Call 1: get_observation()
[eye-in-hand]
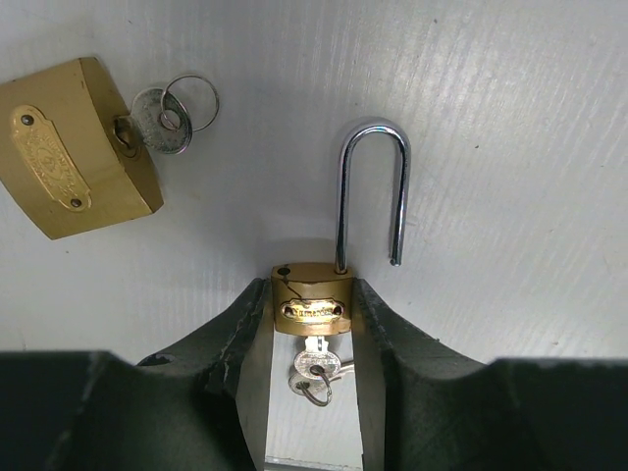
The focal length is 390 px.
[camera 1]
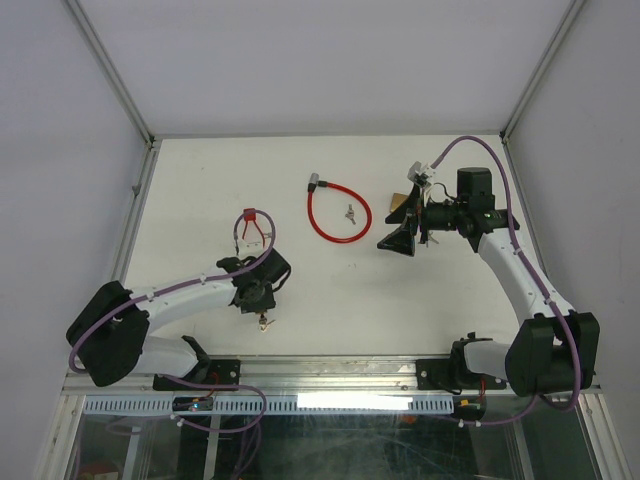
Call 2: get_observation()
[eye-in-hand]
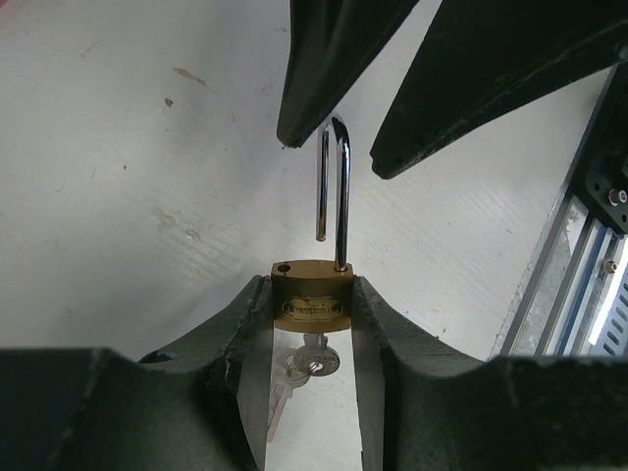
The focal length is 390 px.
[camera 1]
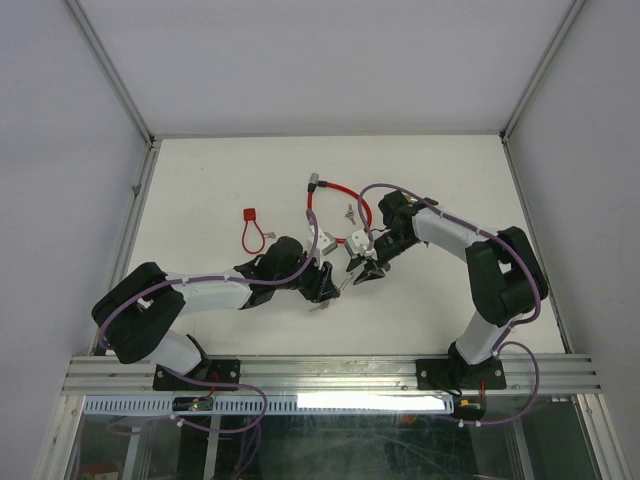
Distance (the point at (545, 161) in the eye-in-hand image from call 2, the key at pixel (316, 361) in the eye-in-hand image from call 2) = 23.2 cm.
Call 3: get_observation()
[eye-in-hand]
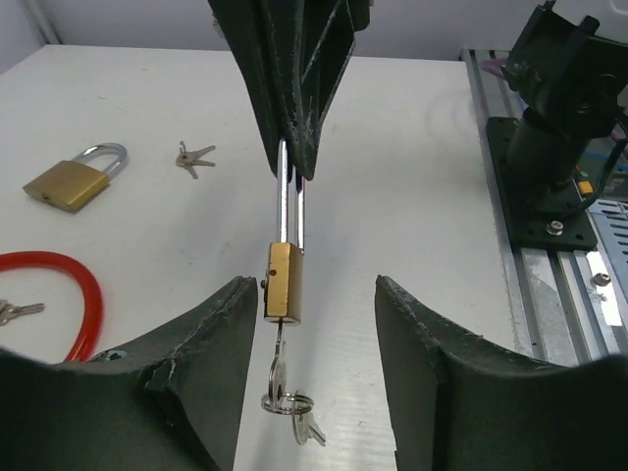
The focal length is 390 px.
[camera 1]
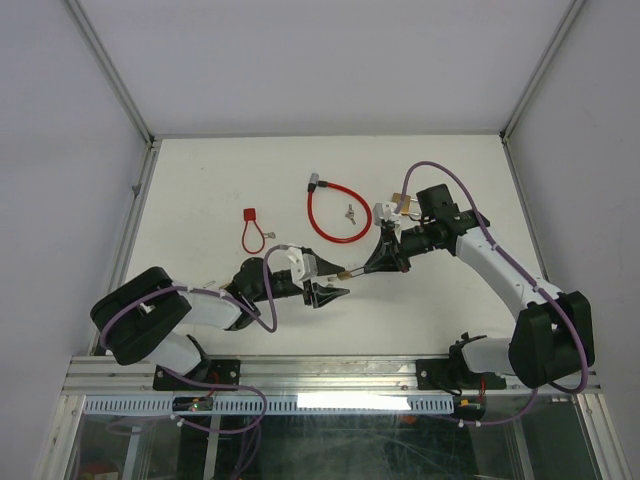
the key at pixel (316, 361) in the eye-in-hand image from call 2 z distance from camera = 14.4 cm.
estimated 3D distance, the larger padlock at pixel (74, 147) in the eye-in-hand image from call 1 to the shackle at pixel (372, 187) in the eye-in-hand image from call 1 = 9.2 cm.
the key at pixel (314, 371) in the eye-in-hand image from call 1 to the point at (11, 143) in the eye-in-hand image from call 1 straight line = 13.4 cm.
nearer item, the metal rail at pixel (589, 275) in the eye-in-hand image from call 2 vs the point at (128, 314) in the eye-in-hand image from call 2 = The point at (128, 314) in the eye-in-hand image from call 2.
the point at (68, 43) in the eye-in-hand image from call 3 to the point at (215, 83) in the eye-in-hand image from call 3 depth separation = 15.0 cm.
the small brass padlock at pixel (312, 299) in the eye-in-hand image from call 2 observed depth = 13.6 cm.
